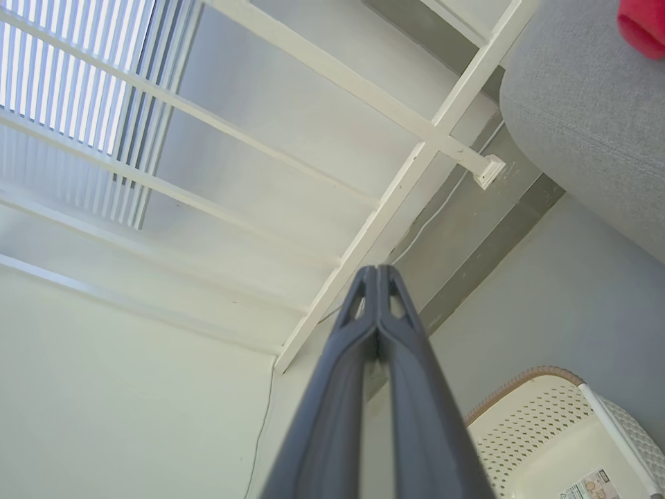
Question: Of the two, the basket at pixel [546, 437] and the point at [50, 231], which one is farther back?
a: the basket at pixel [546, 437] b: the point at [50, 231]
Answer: b

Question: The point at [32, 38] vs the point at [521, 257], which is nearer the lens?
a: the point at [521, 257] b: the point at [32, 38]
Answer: a

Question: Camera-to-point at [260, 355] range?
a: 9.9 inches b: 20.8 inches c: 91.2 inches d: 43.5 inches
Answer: d

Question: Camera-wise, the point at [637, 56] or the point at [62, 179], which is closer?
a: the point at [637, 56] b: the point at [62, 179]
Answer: a

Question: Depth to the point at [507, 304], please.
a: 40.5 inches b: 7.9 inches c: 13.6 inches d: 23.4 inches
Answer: d

